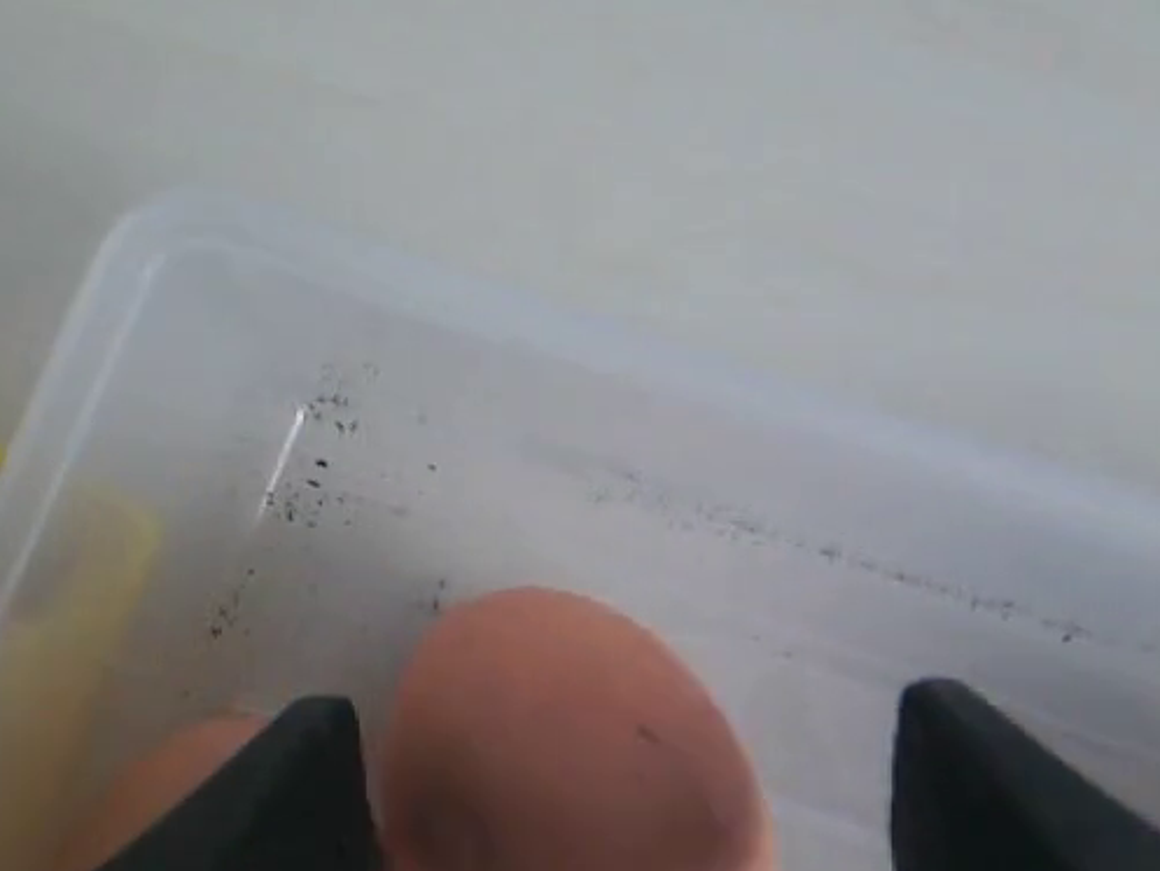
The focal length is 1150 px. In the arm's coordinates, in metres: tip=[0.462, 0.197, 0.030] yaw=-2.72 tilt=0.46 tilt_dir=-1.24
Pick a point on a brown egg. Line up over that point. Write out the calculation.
Brown egg: pixel (575, 816)
Spot straight below the gripper: (625, 778)
Offset right in the picture ~ -0.005 m
Offset up in the picture ~ -0.004 m
Picture right, in the arm's axes = (cos(yaw), sin(yaw)) = (cos(-2.72), sin(-2.72)) = (-0.912, -0.409)
Picture up, in the arm's axes = (-sin(yaw), cos(yaw)) = (0.409, -0.912)
Move = offset right * picture right + offset up * picture up = -0.005 * (-0.912, -0.409) + (-0.004) * (0.409, -0.912) = (0.003, 0.006) m
Goal = tip + move = (0.462, 0.197) + (0.003, 0.006) = (0.465, 0.203) m
Length of the move = sqrt(0.003**2 + 0.006**2) = 0.007 m
Lined up before the move (within 0.02 m)? 0.007 < 0.02, so yes
